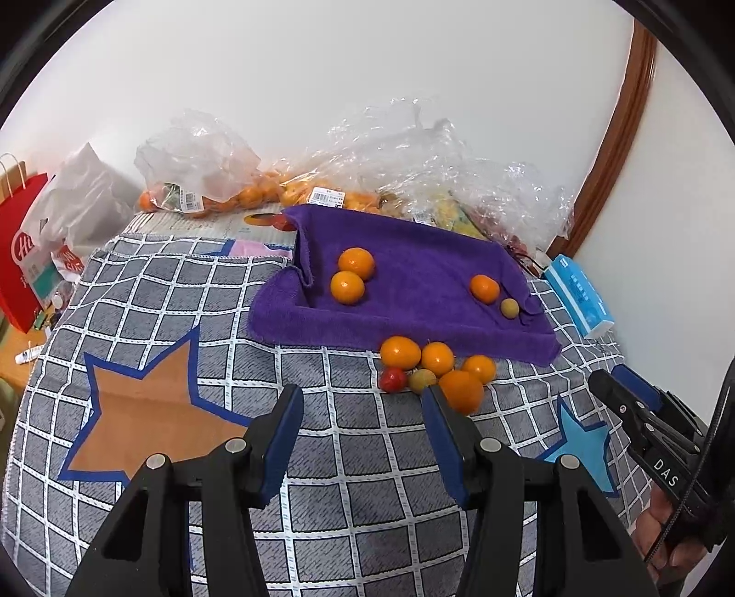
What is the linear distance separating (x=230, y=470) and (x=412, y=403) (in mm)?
196

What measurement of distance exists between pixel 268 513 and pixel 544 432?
0.278 meters

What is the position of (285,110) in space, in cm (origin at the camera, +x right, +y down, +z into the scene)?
(-13.0, -35.4, 37.0)

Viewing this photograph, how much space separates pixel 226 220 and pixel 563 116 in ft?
2.375

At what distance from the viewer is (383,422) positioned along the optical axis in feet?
0.722

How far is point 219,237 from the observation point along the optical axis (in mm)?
329

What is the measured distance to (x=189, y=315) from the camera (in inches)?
9.38

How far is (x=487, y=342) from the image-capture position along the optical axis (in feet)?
0.930

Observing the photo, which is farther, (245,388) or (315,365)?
(315,365)

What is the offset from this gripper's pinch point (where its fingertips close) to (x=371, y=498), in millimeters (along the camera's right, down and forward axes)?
(6, 90, 37)

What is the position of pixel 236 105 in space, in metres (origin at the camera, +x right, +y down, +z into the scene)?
(-0.214, -0.363, 0.341)

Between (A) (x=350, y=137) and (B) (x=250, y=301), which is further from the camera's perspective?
(A) (x=350, y=137)

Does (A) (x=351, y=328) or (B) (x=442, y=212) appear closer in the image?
(A) (x=351, y=328)

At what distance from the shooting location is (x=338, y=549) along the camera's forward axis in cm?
13.8

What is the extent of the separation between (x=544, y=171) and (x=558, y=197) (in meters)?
0.088

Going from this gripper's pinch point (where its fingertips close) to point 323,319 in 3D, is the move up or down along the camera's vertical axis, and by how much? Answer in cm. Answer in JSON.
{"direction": "up", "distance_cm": 3.4}

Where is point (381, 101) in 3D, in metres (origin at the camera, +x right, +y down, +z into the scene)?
(0.032, -0.375, 0.381)

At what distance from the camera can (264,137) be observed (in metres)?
0.399

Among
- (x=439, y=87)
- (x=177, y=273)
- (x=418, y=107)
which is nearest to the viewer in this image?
(x=177, y=273)

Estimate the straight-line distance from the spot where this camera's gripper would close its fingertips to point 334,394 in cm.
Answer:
10.2

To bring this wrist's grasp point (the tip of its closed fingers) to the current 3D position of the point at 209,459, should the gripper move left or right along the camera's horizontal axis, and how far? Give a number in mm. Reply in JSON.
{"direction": "left", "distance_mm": 44}

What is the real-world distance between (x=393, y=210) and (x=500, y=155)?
0.975 ft

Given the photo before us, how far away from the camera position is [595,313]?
358 mm

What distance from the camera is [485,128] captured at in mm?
426

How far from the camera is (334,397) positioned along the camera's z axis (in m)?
0.223

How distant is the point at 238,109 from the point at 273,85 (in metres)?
0.072

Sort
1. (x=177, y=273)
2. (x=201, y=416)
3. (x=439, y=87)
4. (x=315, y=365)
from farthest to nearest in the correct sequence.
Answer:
1. (x=439, y=87)
2. (x=177, y=273)
3. (x=315, y=365)
4. (x=201, y=416)
